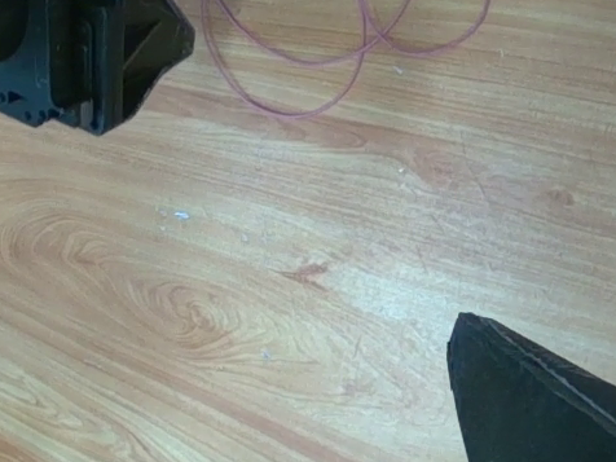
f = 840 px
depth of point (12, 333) Around 47.2 cm.
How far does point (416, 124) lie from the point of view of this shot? Around 34.6 cm.
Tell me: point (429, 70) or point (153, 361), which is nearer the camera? Point (429, 70).
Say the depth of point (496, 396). Around 12.8 cm.
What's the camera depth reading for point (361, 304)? Around 36.3 cm.
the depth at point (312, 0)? Around 36.4 cm.
